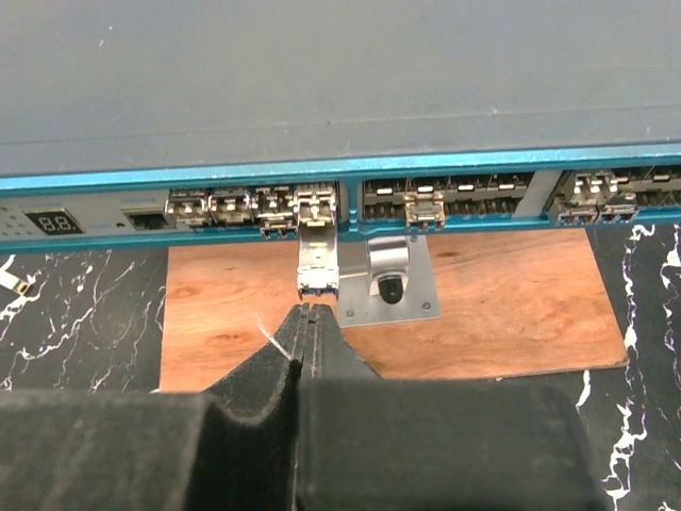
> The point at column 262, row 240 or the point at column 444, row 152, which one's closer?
Measured from the camera, the closer of the point at column 444, row 152 and the point at column 262, row 240 is the point at column 444, row 152.
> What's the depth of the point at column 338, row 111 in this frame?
The point at column 338, row 111 is at a depth of 16.0 centimetres.
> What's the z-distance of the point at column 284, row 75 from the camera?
The photo places the point at column 284, row 75 at a depth of 17.0 centimetres.
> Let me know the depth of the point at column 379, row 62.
The depth of the point at column 379, row 62 is 17.2 centimetres.
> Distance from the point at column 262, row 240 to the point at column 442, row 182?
As the crow flies, the point at column 442, row 182 to the point at column 262, row 240 is 7.0 centimetres.
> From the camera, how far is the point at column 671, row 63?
The distance between the camera and the point at column 671, row 63 comes out to 16.7 centimetres.
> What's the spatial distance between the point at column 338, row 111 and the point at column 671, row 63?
Measured point to point, the point at column 338, row 111 and the point at column 671, row 63 are 12.2 centimetres apart.
